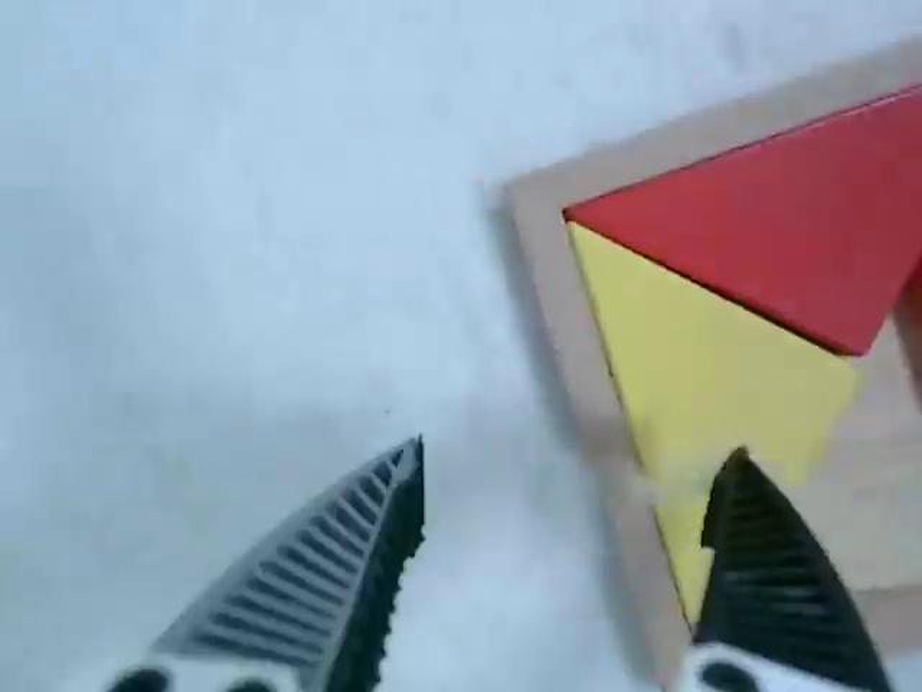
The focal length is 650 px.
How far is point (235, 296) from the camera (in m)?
0.15
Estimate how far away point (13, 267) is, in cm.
15.9
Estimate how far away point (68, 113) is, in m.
0.16
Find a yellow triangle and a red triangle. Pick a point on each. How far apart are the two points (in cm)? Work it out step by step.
Yellow triangle: pixel (708, 375), depth ≈ 13.4 cm
Red triangle: pixel (780, 216), depth ≈ 13.1 cm
Offset across the image ≈ 3.5 cm
Depth offset = 13.4 - 13.1 = 0.3 cm
Total distance = √(offset across the image² + depth offset²) = √(3.5² + 0.3²) = 3.5 cm
